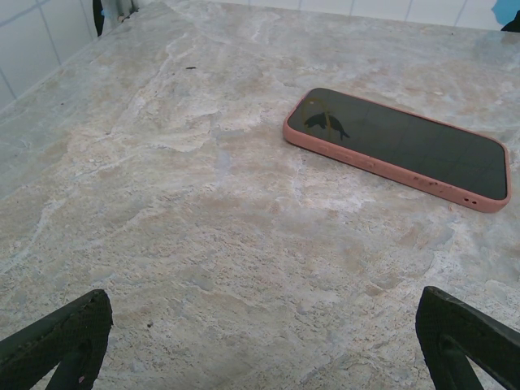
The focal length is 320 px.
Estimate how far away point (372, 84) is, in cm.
30.2
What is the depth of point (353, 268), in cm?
16.0
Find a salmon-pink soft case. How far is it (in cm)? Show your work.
Position in the image: (398, 147)
Endpoints: (295, 107), (510, 183)
Size in pixels = √((510 - 295)² + (183 - 107)²) = 228 px
True size ≈ 14.8 cm
Depth = focal length × true size / size in pixels = 320 × 14.8 / 228 = 20.8 cm
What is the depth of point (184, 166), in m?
0.208
